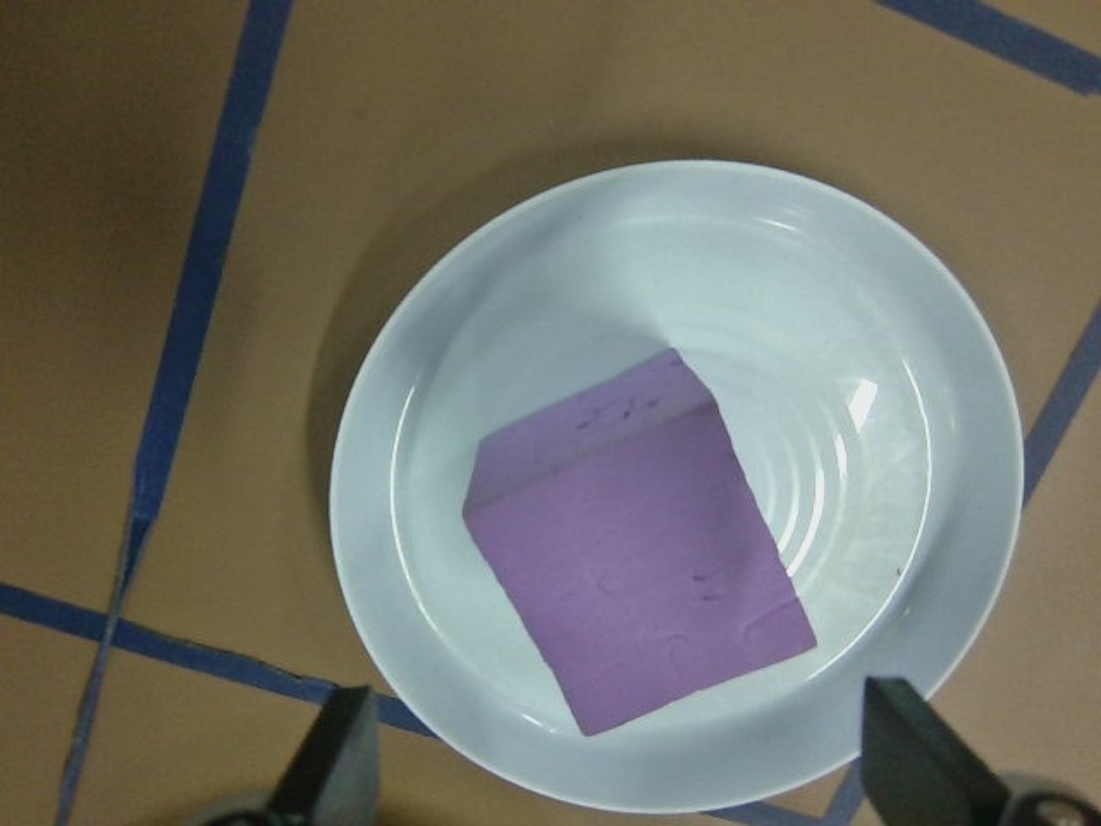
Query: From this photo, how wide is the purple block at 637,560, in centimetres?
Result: roughly 5.9 centimetres
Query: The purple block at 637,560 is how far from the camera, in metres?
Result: roughly 0.179 metres
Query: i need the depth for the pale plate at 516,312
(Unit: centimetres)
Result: roughly 22.0 centimetres
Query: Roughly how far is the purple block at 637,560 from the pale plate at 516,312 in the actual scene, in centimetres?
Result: roughly 7.9 centimetres
